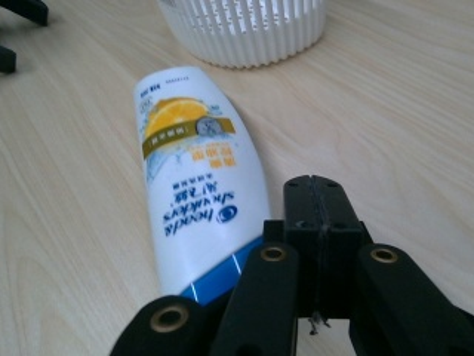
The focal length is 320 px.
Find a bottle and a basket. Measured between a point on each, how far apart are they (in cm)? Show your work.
Bottle: at (194, 174), depth ~ 15.1 cm
Basket: at (246, 25), depth ~ 21.7 cm
Gap in the image plane ~ 10.3 cm
Depth gap = 21.7 - 15.1 = 6.6 cm
Total distance = sqrt(gap in the image plane**2 + depth gap**2) = sqrt(10.3**2 + 6.6**2) = 12.2 cm
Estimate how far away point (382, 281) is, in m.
0.063
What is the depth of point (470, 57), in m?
0.226
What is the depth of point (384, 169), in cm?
18.1
